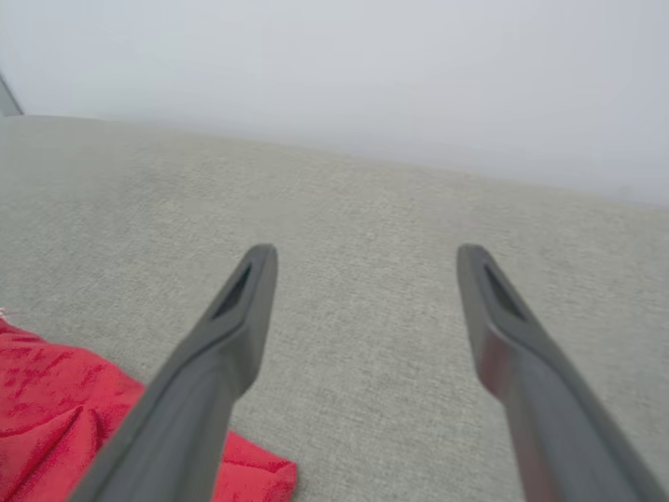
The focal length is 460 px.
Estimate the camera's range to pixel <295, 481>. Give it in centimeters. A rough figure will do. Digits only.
23
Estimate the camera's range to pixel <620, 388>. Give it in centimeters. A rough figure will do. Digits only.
25
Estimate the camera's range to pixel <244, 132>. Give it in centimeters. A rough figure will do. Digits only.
72
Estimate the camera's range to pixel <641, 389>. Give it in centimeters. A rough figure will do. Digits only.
25
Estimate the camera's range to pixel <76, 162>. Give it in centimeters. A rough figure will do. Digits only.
50
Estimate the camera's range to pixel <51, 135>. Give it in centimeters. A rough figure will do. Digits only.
57
